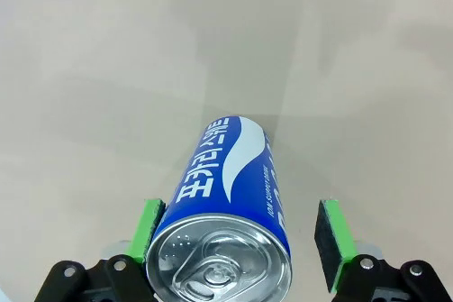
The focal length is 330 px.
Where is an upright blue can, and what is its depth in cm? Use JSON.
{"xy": [227, 235], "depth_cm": 10.4}
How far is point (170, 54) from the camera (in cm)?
21.5
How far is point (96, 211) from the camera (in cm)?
25.6
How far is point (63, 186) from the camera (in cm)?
25.0
